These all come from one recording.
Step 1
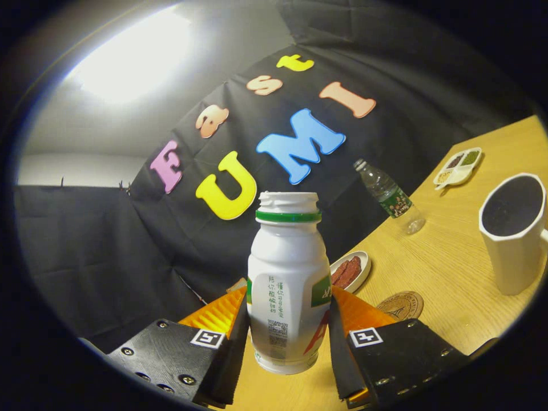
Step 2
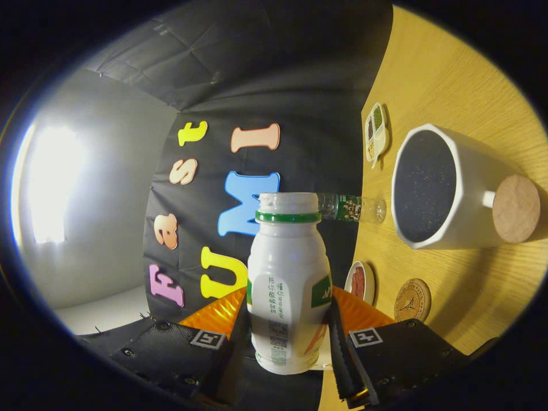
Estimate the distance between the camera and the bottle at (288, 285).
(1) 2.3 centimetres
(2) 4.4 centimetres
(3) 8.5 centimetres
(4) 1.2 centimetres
3
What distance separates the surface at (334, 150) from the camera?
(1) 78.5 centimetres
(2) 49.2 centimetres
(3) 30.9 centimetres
1
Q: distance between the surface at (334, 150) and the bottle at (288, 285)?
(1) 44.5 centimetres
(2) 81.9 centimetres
2
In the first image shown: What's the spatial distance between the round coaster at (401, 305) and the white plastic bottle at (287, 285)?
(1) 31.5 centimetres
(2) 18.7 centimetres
2
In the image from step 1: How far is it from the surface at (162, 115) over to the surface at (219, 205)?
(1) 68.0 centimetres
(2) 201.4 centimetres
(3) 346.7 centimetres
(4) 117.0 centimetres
4
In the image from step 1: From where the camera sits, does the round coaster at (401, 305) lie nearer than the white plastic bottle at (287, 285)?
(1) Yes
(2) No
2
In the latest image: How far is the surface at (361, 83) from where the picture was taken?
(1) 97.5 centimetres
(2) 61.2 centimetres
2
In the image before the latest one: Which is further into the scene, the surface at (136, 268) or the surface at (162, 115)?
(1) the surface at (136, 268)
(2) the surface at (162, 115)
2
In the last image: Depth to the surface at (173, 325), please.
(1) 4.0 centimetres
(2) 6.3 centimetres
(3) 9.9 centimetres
2
